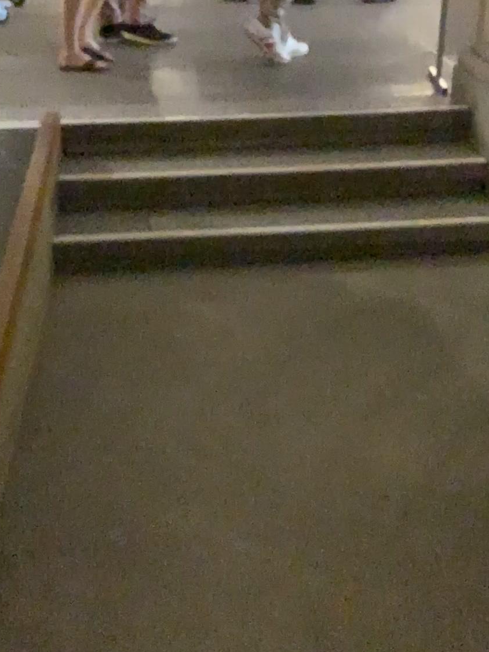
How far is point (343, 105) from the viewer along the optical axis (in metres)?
4.22

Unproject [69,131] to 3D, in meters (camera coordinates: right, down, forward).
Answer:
(-0.74, -0.82, 3.94)

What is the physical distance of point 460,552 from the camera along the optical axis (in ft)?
7.16

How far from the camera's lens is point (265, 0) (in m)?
4.86

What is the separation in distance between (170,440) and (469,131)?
7.17 ft

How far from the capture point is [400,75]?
4702 millimetres

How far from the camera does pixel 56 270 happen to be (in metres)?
3.50

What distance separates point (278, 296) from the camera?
11.1 feet

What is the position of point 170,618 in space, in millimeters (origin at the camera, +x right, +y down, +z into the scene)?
(-159, 621, 2023)

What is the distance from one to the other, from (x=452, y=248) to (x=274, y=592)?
2017mm

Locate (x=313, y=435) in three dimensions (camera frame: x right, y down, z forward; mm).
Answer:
(192, 305, 2616)

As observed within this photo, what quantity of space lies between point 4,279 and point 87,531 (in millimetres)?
885

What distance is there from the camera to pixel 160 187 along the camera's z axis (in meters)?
3.83

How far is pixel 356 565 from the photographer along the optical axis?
215 cm

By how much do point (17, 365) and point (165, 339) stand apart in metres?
0.55

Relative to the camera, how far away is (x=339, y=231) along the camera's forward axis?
360 centimetres
